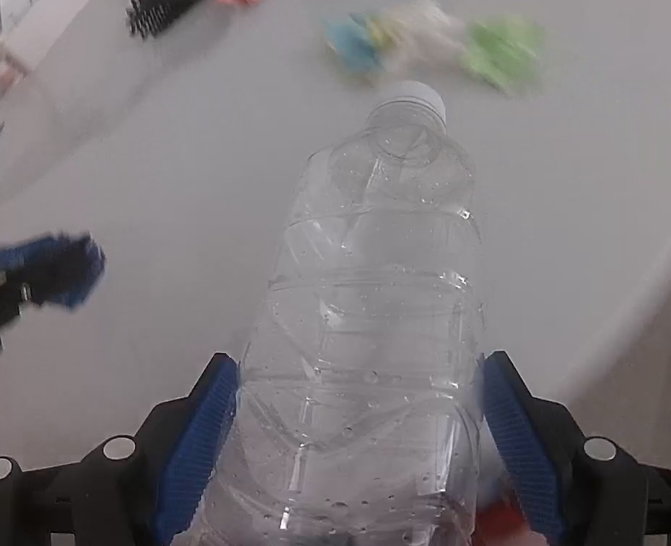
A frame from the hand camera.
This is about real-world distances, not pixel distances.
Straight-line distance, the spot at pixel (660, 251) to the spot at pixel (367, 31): 246 millimeters.
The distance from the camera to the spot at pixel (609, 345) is 198 millimeters.
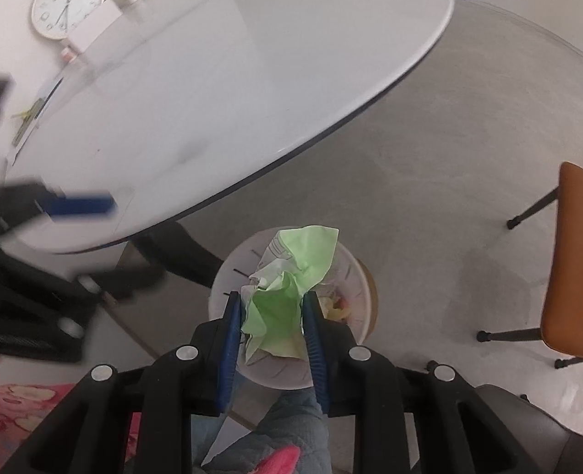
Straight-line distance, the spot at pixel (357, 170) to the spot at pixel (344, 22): 793 millimeters.
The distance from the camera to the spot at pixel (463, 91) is 1024 millimeters.
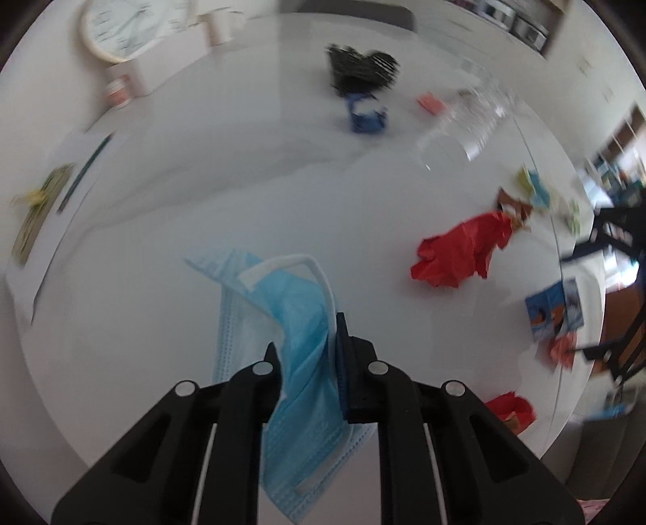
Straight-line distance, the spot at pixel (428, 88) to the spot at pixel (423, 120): 136 millimeters.
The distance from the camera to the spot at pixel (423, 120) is 280 millimeters.
